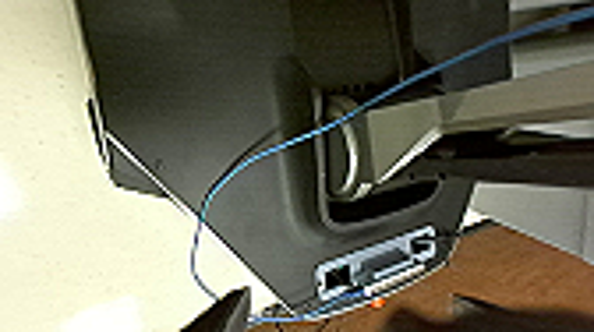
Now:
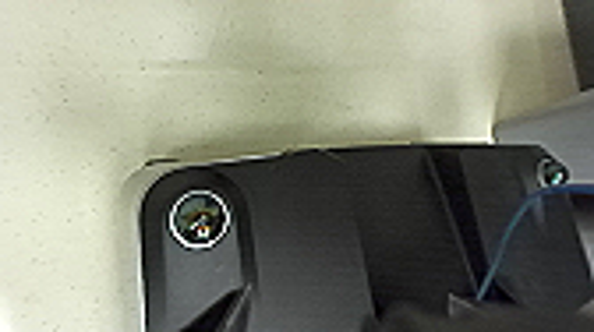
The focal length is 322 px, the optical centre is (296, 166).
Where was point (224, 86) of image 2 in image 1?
out of view
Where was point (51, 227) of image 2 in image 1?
out of view
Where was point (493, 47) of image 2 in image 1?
out of view
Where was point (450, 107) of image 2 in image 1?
out of view
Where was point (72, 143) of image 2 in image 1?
out of view
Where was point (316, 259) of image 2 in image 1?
out of view
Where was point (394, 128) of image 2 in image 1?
out of view
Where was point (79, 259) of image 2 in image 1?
[33, 37]
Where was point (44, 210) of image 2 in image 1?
out of view
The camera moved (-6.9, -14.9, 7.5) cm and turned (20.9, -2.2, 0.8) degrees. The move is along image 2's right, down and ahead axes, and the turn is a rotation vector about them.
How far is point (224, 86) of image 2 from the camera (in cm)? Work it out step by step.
Same point in image 1: out of view, so can't triangulate
Depth ≈ 63.2 cm
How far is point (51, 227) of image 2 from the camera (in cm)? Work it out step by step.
Same point in image 1: out of view, so can't triangulate
Depth ≈ 49.5 cm
